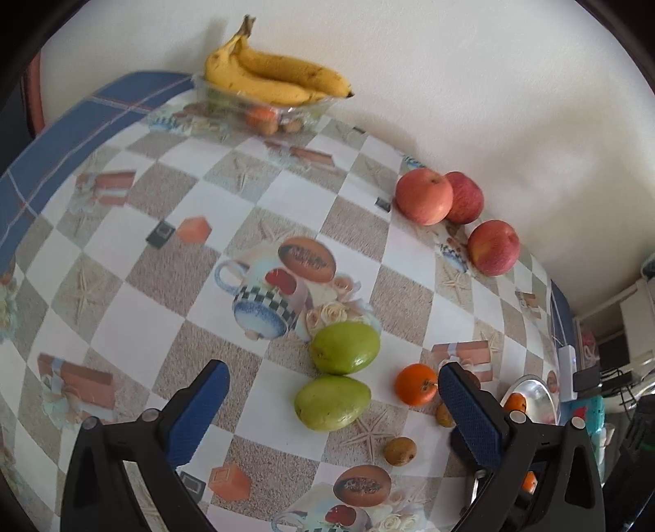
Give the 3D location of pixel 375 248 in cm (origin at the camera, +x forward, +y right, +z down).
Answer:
(24.0, 4.3, -3.9)

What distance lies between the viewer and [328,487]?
142 millimetres

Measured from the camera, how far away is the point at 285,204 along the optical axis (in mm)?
227

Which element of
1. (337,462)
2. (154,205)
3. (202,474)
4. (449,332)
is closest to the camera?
(202,474)

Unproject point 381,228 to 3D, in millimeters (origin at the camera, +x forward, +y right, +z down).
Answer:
(256, 53, -63)

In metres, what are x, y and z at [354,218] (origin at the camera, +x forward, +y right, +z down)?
(0.248, 0.023, -0.071)

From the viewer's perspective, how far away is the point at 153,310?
0.15 meters

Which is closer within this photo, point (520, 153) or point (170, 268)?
point (170, 268)

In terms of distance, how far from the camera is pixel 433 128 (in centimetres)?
31.2

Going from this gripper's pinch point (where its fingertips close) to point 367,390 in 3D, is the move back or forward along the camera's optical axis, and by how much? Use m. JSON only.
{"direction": "forward", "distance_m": 0.029}

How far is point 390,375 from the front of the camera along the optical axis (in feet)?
0.65

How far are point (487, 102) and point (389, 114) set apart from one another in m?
0.16

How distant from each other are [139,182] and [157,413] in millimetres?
228

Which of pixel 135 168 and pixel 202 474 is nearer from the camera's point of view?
pixel 202 474

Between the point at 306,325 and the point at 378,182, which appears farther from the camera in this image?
the point at 378,182

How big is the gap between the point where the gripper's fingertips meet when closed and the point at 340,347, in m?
0.03

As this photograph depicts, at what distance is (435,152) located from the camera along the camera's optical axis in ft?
1.13

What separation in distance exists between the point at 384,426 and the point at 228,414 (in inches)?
4.72

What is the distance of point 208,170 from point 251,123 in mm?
96

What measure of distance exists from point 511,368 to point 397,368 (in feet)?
0.60

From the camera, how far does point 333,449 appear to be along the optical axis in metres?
0.16

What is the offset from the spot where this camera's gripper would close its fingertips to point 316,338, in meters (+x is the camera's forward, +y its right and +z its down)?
(0.035, -0.010, -0.001)

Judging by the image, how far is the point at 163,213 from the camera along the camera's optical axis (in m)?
0.18

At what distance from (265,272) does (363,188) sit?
6.40 inches

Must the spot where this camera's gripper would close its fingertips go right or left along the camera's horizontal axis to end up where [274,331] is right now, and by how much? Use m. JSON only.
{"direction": "left", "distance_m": 0.041}

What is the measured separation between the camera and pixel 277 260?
0.20 m

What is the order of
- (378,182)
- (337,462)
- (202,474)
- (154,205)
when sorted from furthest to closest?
(378,182) → (154,205) → (337,462) → (202,474)
